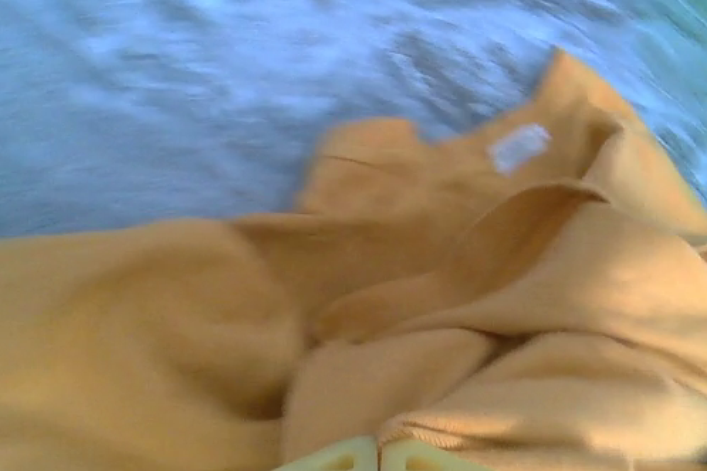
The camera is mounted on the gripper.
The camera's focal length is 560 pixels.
### In the wrist camera image, which vertical direction is the t-shirt @ (x=121, y=329) from the white neck tag @ (x=520, y=149)? Reply with down or up.
down

### If the white neck tag @ (x=520, y=149) were picked up and set down at the t-shirt @ (x=121, y=329), which way would it have moved across the image: left or right?
left

### Seen from the camera, does the white neck tag @ (x=520, y=149) have to move closer or farther to get over to the t-shirt @ (x=121, y=329)?
closer

